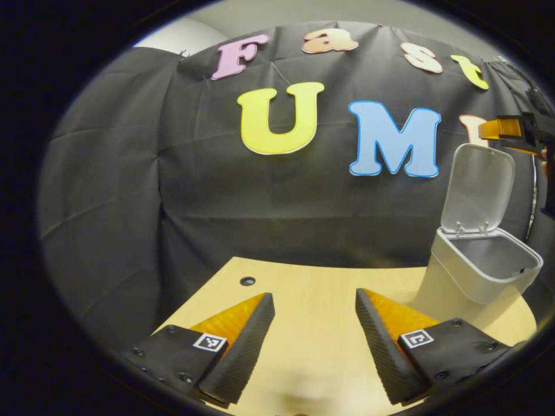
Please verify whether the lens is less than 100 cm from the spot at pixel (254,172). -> yes
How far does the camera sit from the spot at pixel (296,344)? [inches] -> around 13.6 in
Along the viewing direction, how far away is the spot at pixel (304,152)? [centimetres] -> around 69.2 cm
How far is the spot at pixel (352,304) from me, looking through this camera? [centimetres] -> around 45.8 cm
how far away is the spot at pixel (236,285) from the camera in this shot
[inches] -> around 24.3 in
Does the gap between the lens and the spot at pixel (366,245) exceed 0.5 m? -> yes
